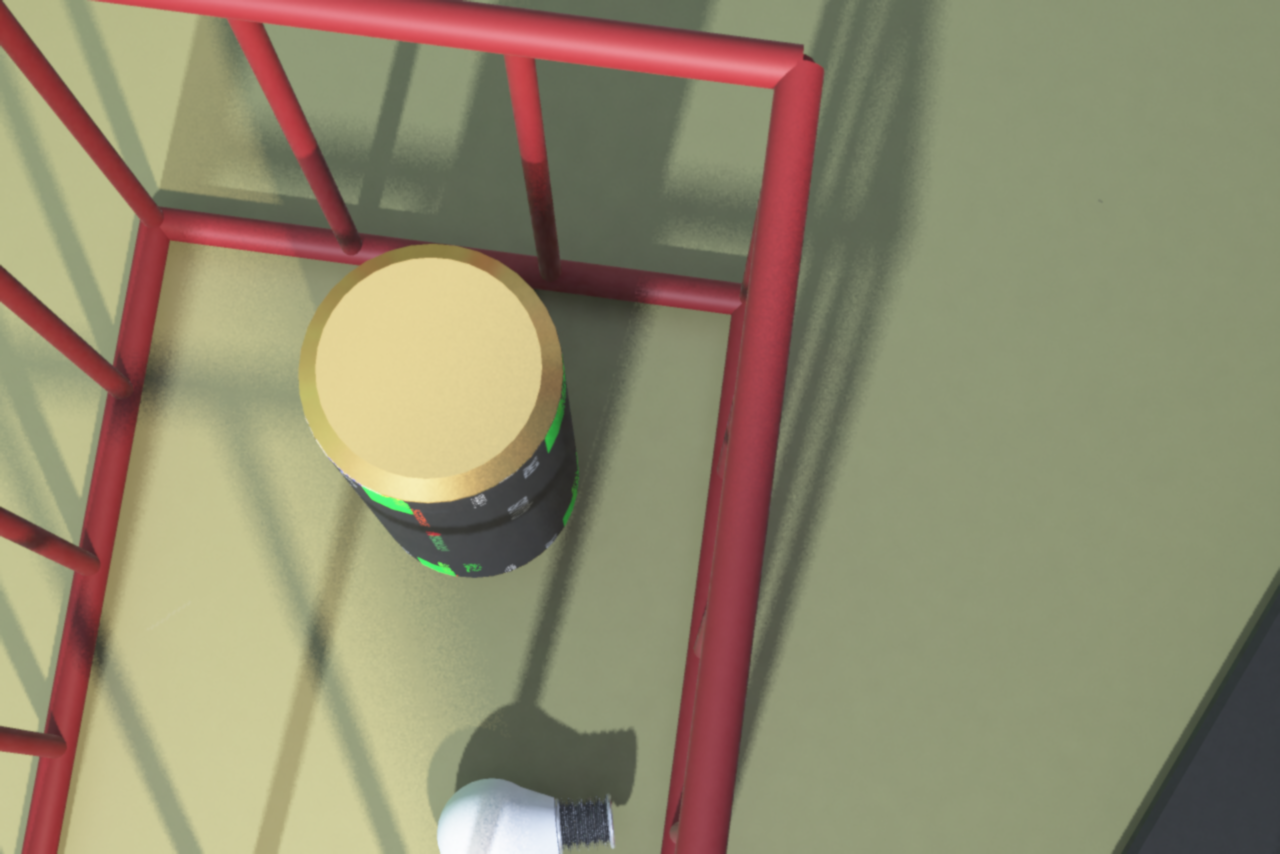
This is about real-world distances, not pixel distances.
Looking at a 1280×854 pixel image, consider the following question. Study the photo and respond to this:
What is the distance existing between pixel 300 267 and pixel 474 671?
117mm

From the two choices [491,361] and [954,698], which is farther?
[954,698]

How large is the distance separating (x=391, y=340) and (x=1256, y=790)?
25.3cm

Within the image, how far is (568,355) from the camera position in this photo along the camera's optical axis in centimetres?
55.7

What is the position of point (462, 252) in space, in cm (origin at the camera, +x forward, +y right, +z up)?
(42.7, -3.6, 3.5)

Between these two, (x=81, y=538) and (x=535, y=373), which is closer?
(x=535, y=373)

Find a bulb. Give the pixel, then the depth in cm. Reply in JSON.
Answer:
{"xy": [519, 821], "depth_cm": 51.1}

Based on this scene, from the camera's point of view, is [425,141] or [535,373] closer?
[535,373]

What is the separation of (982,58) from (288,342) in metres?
0.20

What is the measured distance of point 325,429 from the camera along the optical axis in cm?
41.8

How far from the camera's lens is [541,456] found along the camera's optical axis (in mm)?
433

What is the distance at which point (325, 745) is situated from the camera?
53.8 centimetres

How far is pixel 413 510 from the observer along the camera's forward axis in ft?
1.41

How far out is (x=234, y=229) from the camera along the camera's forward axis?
55.3cm

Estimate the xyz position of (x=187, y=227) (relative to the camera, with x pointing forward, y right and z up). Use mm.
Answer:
(553, -118, 52)

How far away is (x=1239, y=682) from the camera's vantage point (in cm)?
53.2

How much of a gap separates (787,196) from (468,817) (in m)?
0.20

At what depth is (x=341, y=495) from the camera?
0.55 m
